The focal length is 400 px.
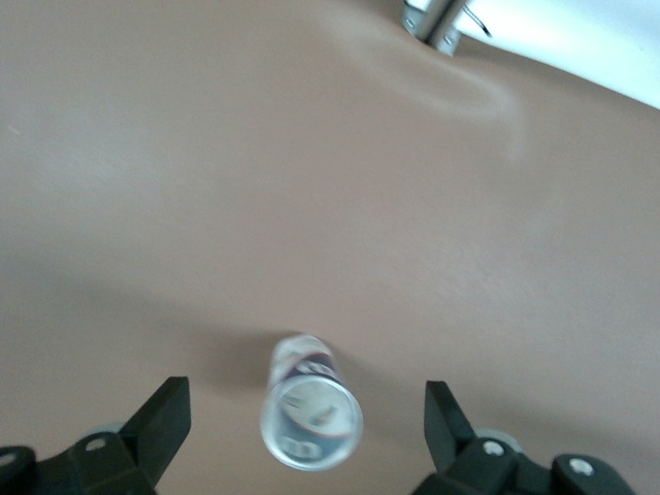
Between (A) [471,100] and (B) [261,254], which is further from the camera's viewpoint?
(A) [471,100]

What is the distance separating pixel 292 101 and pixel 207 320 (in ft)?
1.001

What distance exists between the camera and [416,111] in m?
0.544

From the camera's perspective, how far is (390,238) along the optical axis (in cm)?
53.7

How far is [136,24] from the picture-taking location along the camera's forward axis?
0.507m

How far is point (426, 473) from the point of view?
1.756 feet

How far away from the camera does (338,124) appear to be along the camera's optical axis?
53.2cm

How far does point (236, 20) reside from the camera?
0.520m

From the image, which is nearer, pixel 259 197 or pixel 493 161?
pixel 259 197

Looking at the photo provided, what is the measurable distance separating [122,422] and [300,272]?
0.951ft

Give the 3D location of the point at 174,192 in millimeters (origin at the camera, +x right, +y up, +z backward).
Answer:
(-202, 76, -508)

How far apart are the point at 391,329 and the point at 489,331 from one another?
0.138 metres

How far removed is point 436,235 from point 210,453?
409 millimetres

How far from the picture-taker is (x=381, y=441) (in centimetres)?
53.0

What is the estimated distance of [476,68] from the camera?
55.3 cm

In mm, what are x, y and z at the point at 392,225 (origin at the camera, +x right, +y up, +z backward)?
(79, 36, -538)

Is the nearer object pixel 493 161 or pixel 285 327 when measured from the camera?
pixel 285 327
